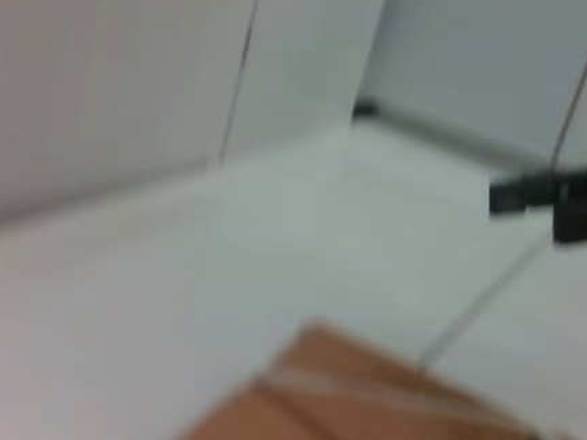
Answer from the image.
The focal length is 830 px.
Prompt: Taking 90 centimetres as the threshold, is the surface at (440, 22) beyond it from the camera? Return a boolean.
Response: True

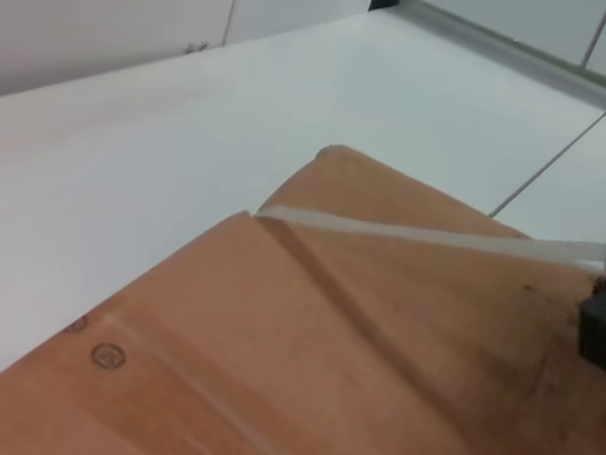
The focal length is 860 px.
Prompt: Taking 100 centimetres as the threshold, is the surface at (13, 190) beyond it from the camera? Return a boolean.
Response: False

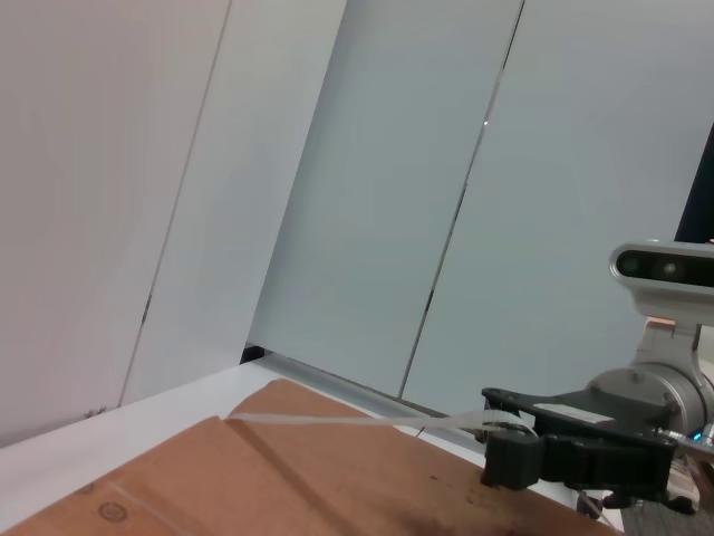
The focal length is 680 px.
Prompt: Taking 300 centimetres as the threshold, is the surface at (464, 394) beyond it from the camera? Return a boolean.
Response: False

